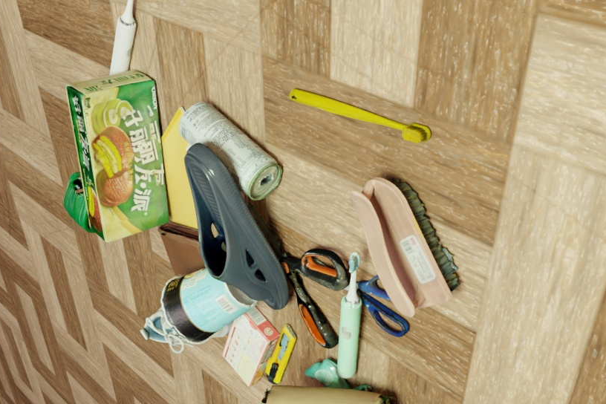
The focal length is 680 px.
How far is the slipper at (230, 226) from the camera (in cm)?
89.6
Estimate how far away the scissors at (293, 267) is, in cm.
90.9
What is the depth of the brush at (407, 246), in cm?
70.5
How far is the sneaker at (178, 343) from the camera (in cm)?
118.0
